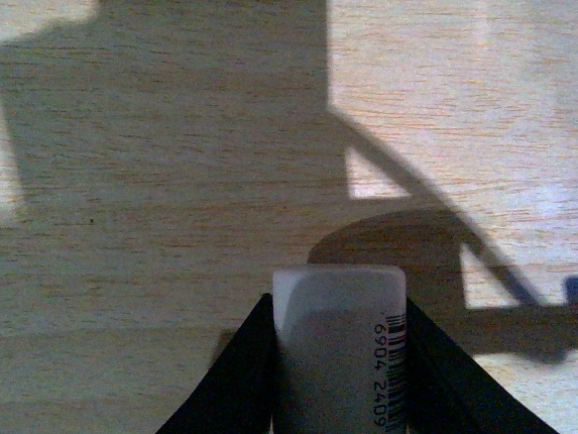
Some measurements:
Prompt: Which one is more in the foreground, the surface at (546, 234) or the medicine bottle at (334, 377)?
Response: medicine bottle at (334, 377)

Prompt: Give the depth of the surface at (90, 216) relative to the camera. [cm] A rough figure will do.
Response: 11

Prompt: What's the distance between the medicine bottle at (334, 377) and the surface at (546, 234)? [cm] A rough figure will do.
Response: 7

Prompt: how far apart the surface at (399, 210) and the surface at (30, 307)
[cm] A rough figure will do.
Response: 10

